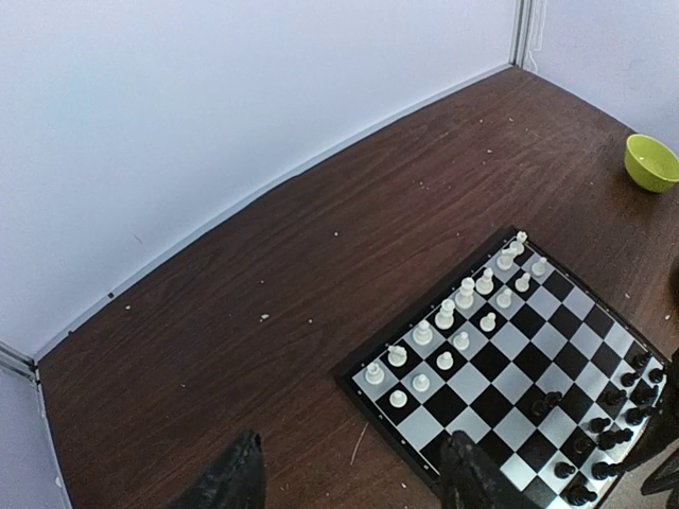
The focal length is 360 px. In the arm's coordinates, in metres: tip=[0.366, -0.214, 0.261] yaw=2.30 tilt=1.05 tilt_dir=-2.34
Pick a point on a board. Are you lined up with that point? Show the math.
Board: pixel (557, 339)
Going straight down, the gripper lands at: (387, 476)
Offset right in the image ≈ 0.185 m
Offset up in the image ≈ 0.116 m
Image right, in the arm's axes = (cos(yaw), sin(yaw)) = (cos(2.30), sin(2.30)) = (-0.666, 0.746)
Image up, in the arm's axes = (-sin(yaw), cos(yaw)) = (-0.746, -0.666)
Move = offset right × image right + offset up × image up = 0.185 × (-0.666, 0.746) + 0.116 × (-0.746, -0.666) = (-0.210, 0.061) m
Target = tip + move = (0.366, -0.214) + (-0.210, 0.061) = (0.156, -0.153) m
Distance to move = √((-0.210)² + 0.061²) = 0.219 m
Lined up (within 0.02 m)? 0.219 ≥ 0.02, so no
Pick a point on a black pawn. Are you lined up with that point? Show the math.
Black pawn: pixel (578, 495)
Going straight down, the gripper lands at: (387, 476)
Offset right in the image ≈ 0.176 m
Offset up in the image ≈ -0.045 m
Image right, in the arm's axes = (cos(yaw), sin(yaw)) = (cos(2.30), sin(2.30)) = (-0.666, 0.746)
Image up, in the arm's axes = (-sin(yaw), cos(yaw)) = (-0.746, -0.666)
Move = offset right × image right + offset up × image up = 0.176 × (-0.666, 0.746) + (-0.045) × (-0.746, -0.666) = (-0.084, 0.161) m
Target = tip + move = (0.366, -0.214) + (-0.084, 0.161) = (0.282, -0.053) m
Distance to move = √((-0.084)² + 0.161²) = 0.182 m
Lined up (within 0.02 m)? 0.182 ≥ 0.02, so no
